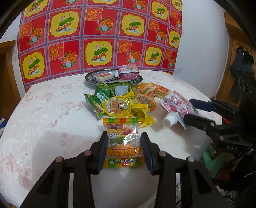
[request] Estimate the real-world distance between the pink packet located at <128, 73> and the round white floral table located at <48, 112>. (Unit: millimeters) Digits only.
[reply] 240
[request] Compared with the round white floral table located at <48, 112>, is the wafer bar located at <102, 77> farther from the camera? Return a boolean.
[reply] True
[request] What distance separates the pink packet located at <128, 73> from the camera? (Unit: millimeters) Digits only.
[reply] 284
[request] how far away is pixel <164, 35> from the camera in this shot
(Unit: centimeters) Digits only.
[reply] 39.6
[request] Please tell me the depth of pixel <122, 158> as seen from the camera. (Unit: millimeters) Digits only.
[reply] 94
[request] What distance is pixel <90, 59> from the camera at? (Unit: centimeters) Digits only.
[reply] 35.3
